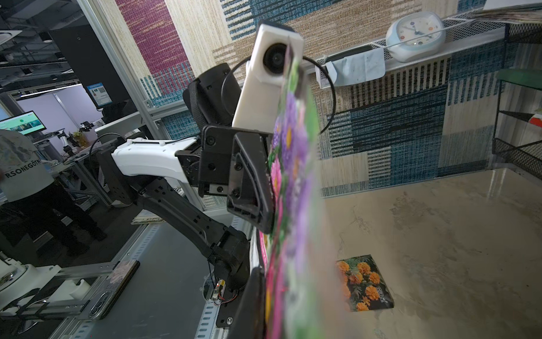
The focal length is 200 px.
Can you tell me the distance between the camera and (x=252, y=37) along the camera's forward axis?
523 millimetres

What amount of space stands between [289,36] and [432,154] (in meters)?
0.721

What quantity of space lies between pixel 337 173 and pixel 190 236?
1.680 ft

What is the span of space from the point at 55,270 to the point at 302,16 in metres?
1.154

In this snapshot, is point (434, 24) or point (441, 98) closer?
point (434, 24)

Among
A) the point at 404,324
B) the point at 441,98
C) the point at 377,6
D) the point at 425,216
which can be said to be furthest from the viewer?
the point at 441,98

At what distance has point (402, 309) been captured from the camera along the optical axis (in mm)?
380

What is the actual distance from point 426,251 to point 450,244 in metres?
0.055

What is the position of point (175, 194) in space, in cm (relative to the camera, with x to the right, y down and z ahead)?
(-21.0, 5.1, 43.0)

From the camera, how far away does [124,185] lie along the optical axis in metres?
0.362

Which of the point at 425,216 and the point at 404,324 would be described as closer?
the point at 404,324

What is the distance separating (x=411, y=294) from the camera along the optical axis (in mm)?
396

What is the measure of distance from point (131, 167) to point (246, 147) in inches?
11.29

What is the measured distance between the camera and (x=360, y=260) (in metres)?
0.475

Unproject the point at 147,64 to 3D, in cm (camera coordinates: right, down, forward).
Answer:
(-37.1, -29.3, 57.6)

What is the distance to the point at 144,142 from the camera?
347 mm

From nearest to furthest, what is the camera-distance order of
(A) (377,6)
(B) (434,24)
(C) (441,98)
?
(B) (434,24) < (A) (377,6) < (C) (441,98)

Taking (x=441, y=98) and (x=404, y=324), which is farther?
(x=441, y=98)

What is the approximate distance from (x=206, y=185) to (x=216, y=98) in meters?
0.091

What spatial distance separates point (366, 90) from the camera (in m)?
0.570

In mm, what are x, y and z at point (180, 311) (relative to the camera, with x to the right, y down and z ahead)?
(-227, 328, 491)

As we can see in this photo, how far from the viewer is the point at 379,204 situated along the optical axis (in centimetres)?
60.0

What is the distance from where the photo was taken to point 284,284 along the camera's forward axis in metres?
0.064
